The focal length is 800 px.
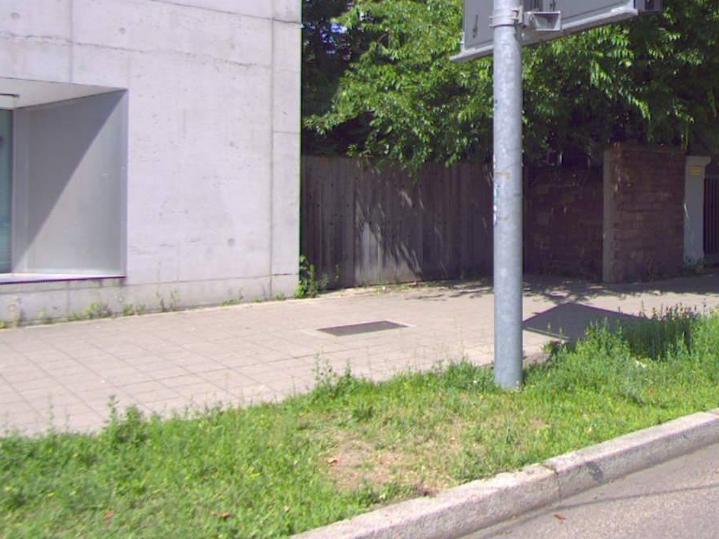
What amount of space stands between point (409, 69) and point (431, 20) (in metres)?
1.23

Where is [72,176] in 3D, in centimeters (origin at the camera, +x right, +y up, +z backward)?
(-321, 106, -985)

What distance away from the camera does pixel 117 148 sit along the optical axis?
982cm

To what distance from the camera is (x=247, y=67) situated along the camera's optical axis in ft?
34.4

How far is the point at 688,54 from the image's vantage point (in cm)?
955

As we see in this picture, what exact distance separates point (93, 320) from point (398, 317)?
3.39 m

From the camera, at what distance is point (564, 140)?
12.2 metres

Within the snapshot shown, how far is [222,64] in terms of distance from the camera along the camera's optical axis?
10326mm

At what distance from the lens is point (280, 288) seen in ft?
36.1

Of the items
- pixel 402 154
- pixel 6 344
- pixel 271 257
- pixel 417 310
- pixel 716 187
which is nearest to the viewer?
pixel 6 344

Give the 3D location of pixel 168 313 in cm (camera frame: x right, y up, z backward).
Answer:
(-218, -46, -1008)

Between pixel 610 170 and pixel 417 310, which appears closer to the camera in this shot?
pixel 417 310

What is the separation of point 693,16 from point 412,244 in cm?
545

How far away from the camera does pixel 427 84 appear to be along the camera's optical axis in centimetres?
1184

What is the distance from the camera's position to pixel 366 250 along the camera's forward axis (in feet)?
40.7

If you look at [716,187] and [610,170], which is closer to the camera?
[610,170]

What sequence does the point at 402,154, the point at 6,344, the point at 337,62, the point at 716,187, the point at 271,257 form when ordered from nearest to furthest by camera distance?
the point at 6,344
the point at 271,257
the point at 402,154
the point at 337,62
the point at 716,187

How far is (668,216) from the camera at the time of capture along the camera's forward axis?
12.8 meters

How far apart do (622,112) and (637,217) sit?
1.80m

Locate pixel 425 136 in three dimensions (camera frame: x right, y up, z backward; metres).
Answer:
(0.95, 1.83, -11.37)

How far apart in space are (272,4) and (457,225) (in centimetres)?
463

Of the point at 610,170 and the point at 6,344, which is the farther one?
the point at 610,170

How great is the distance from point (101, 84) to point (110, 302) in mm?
2393
